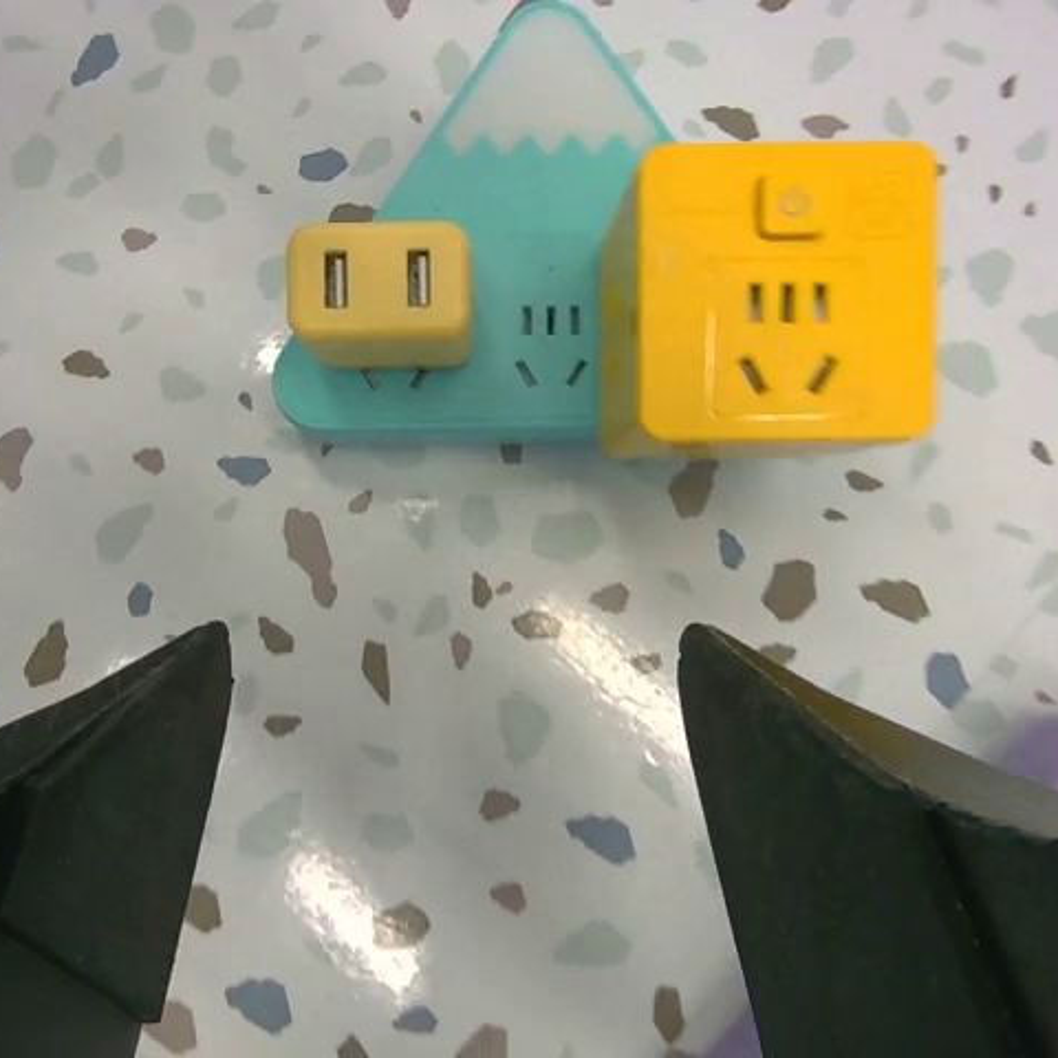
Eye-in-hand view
Image-space vertical direction needed to move the small yellow plug onto the socket strip: up or down?
A: up
B: down
=> A: up
To drag the yellow cube adapter across to the socket strip, does it go up or down in the image?
A: up
B: down
=> A: up
Is the measured width of the small yellow plug above 2 inches?
A: Yes
B: No
=> B: No
right or left: where does the socket strip have to go to get to the yellow cube adapter?
A: right
B: left
=> A: right
In the camera view, which way is the small yellow plug from the yellow cube adapter: left or right?
A: left
B: right
=> A: left
